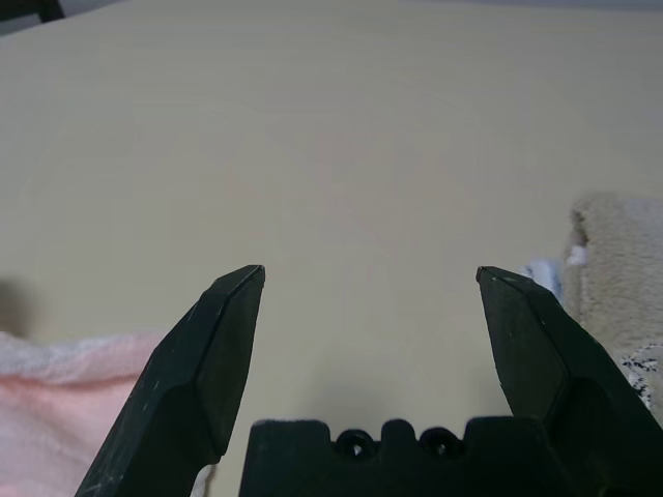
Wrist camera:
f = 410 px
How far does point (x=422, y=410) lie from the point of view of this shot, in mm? 182 mm
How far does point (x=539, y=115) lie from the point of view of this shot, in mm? 433 mm
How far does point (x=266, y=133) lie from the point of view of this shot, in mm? 400 mm
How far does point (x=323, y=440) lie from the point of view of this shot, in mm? 62 mm
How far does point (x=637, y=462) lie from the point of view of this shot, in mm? 62 mm
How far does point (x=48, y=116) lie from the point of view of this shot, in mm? 437 mm
